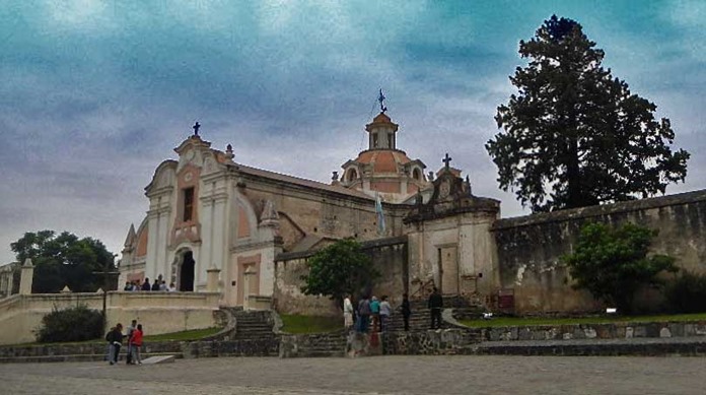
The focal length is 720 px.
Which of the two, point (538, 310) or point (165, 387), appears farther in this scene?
point (538, 310)

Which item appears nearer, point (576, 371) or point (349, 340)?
point (576, 371)

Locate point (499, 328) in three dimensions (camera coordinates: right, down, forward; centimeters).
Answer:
(358, 320, 1752)

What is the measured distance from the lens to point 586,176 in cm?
2977

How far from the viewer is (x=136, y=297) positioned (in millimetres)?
28359

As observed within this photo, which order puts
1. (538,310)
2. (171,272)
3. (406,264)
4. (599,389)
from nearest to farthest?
(599,389) < (538,310) < (406,264) < (171,272)

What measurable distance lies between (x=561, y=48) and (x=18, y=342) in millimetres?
25793

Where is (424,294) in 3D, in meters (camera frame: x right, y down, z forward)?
(2.49, 3.39, 24.94)

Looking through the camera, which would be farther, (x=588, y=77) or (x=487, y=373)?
(x=588, y=77)

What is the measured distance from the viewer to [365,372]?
13016mm

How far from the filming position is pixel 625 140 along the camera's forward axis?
30000 millimetres

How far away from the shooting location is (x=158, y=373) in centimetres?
1533

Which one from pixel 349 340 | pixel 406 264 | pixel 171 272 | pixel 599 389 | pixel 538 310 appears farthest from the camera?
pixel 171 272

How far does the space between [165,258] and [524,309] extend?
22196mm

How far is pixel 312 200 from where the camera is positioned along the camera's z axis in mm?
37875

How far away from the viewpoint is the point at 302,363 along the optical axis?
54.6ft

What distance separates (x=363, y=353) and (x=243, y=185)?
18862 millimetres

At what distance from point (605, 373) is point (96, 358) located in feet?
57.3

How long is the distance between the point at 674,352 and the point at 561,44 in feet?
68.9

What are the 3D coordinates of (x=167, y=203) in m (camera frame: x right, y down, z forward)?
(-10.08, 0.33, 39.03)

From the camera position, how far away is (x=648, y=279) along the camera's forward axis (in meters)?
19.3

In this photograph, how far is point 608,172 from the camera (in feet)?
96.4

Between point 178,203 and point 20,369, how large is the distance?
2028cm
